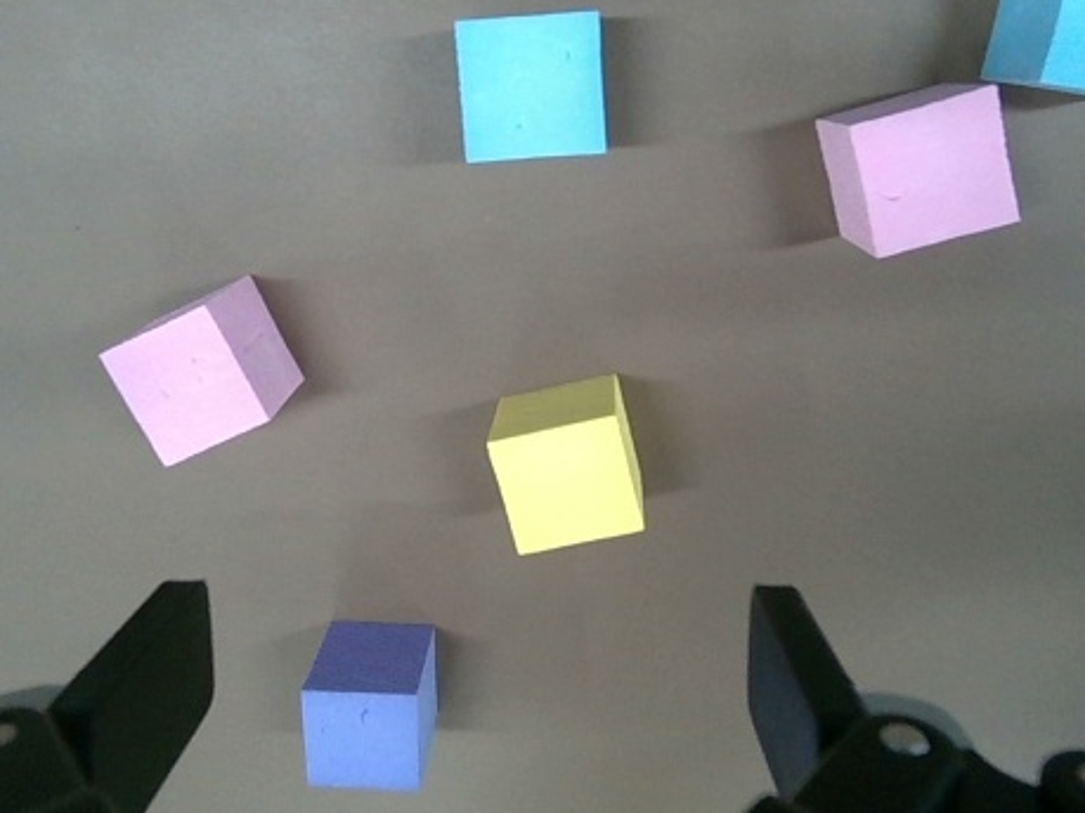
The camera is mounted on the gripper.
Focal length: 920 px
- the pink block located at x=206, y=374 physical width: 3.1 in
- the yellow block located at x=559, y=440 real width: 2.6 in
